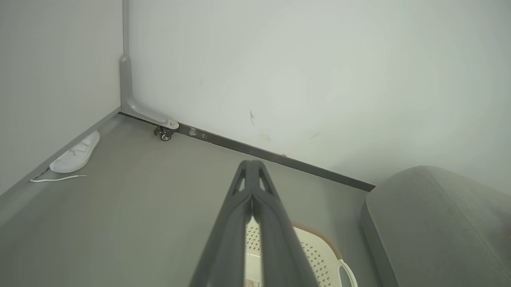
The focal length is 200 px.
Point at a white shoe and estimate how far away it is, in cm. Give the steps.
Location: (76, 153)
Edge pixels: (56, 172), (99, 141)
Size in the image = √((99 - 56)² + (172 - 141)²) = 53 px
True size ≈ 14.0 cm
Distance from the camera = focal length · true size / size in the image = 200 · 14.0 / 53 = 52.8 cm
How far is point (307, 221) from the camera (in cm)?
65.2
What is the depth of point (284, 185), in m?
0.747
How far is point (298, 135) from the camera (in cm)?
74.8
